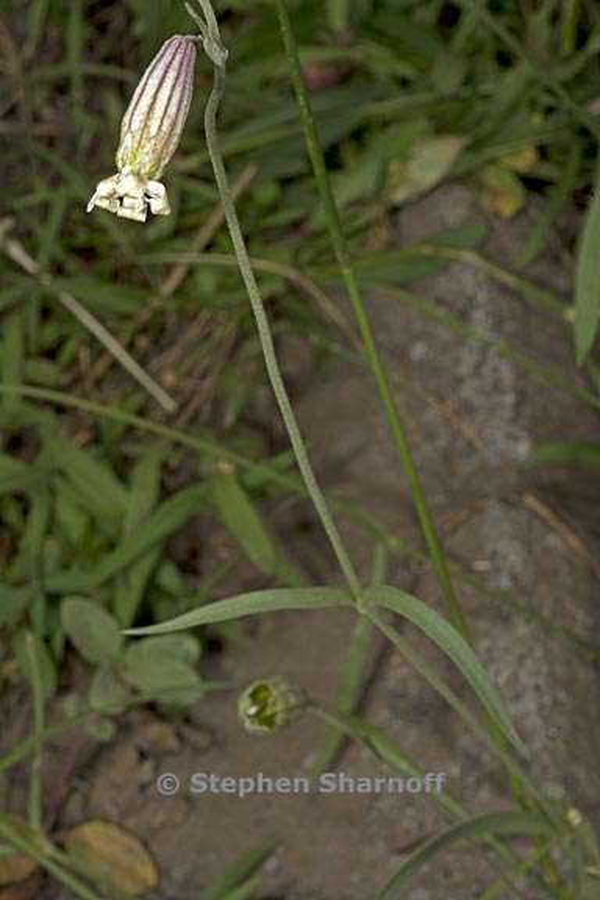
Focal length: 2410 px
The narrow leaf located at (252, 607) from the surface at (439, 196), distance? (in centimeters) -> ~14 centimetres
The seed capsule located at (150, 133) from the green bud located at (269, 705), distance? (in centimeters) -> ~7 centimetres
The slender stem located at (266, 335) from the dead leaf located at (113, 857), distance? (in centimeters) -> ~10 centimetres
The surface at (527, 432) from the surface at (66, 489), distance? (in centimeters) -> ~7 centimetres
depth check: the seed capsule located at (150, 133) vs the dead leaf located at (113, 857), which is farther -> The dead leaf is deeper.
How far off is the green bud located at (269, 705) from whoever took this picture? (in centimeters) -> The green bud located at (269, 705) sits about 28 centimetres away.
